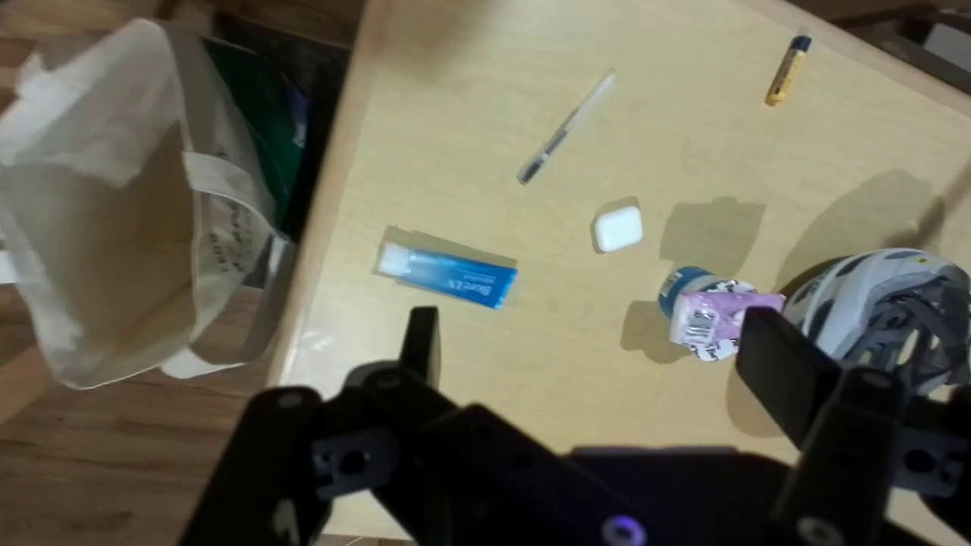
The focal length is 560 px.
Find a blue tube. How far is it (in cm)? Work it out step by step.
Pixel: (460, 277)
Endpoints: (379, 262), (508, 289)
Span in pixels = √((508 − 379)² + (289 − 262)²) = 132 px
True span ≈ 14.4 cm
Depth = focal length × true span / span in pixels = 560 × 14.4 / 132 = 61.1 cm
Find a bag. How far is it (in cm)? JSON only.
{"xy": [139, 203], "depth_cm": 69.9}
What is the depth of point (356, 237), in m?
0.565
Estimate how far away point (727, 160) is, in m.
0.629
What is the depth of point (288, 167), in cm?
71.2
